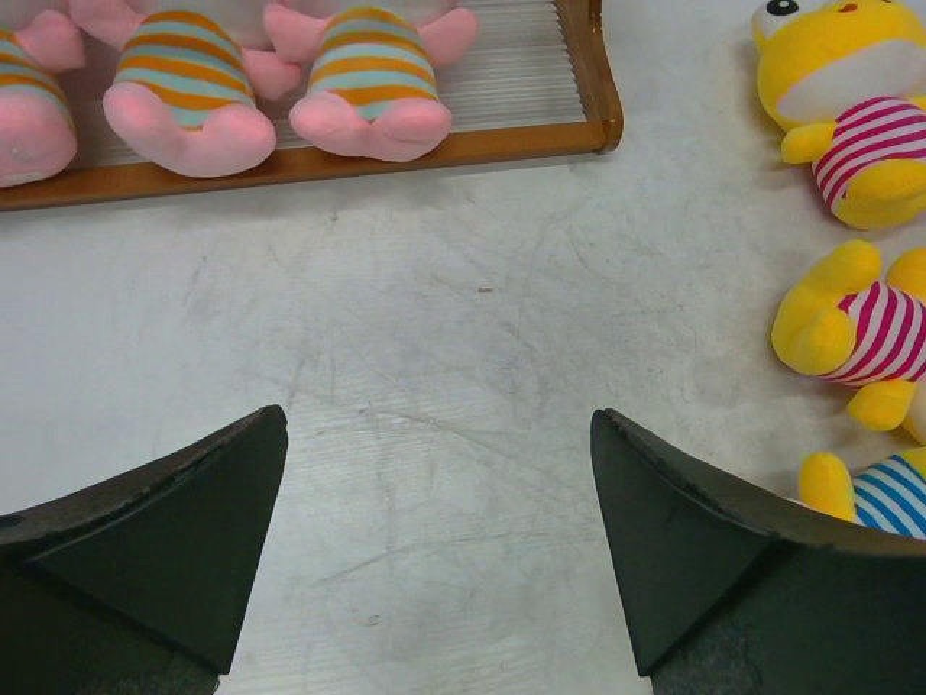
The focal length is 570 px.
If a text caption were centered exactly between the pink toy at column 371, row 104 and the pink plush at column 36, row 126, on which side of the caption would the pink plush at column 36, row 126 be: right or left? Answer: Left
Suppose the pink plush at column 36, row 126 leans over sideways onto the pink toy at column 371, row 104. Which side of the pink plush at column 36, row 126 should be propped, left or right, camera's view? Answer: Right
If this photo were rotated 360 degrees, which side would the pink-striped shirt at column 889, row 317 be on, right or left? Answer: Right
